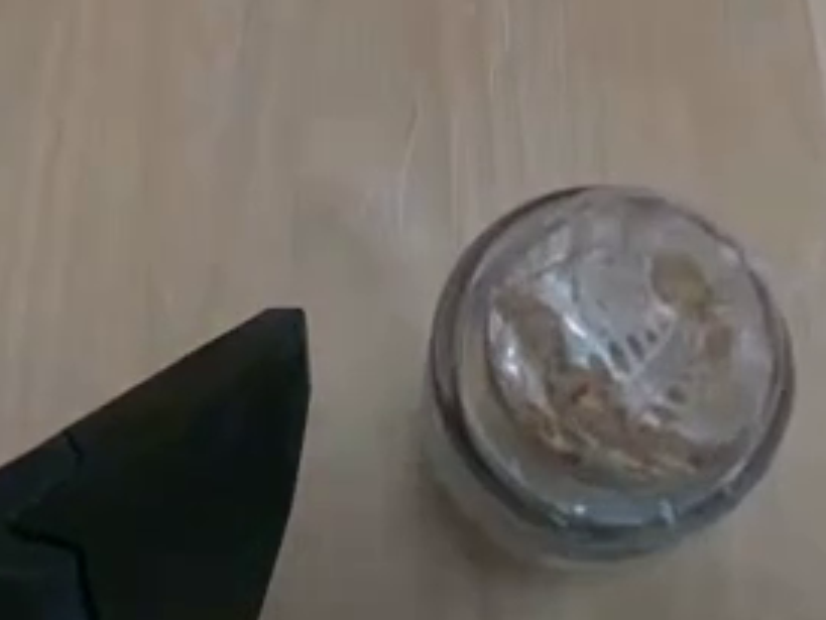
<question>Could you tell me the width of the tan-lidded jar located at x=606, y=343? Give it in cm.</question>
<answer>3.7cm</answer>
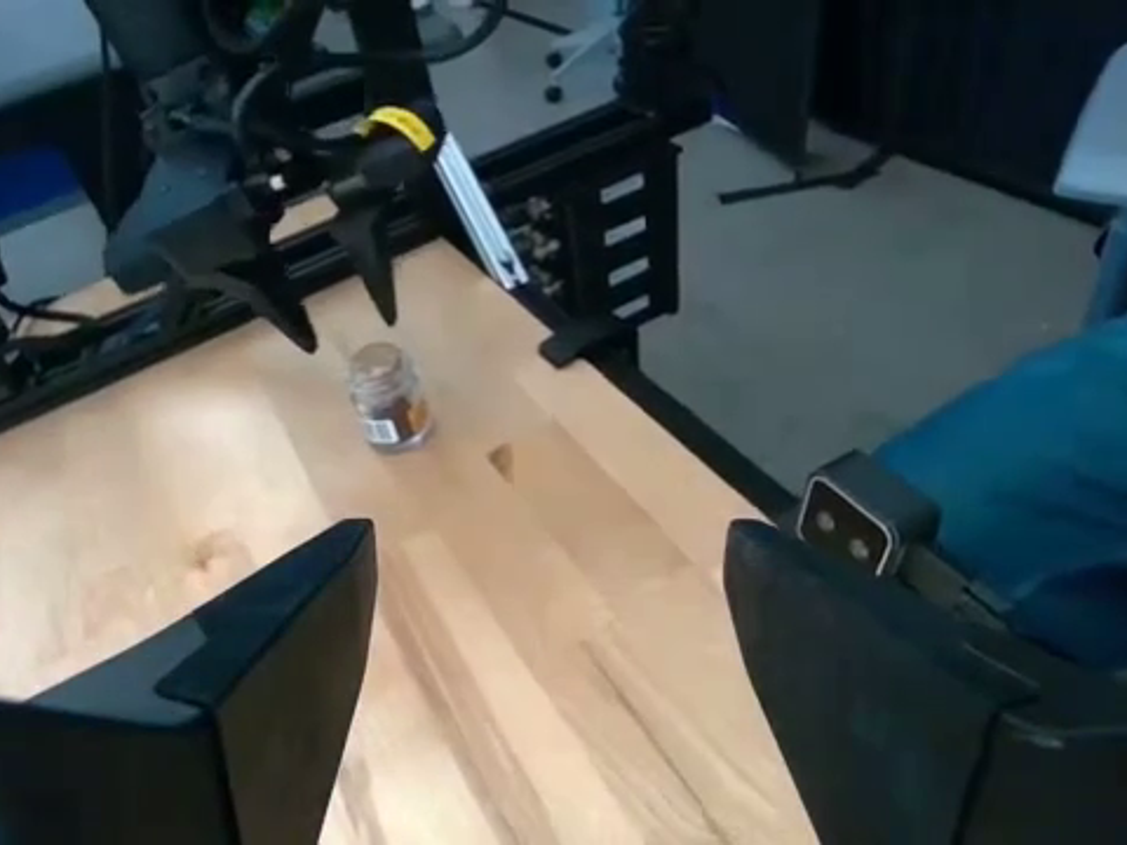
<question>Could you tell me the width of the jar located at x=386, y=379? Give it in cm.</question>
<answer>3.9cm</answer>
